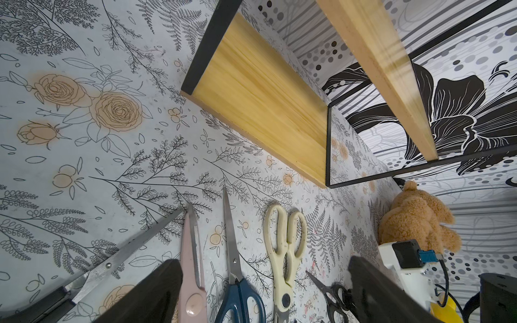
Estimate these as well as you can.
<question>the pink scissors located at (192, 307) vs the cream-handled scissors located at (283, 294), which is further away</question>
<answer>The cream-handled scissors.</answer>
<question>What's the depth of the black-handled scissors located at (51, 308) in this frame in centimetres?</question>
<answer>Maybe 12.1 centimeters.</answer>
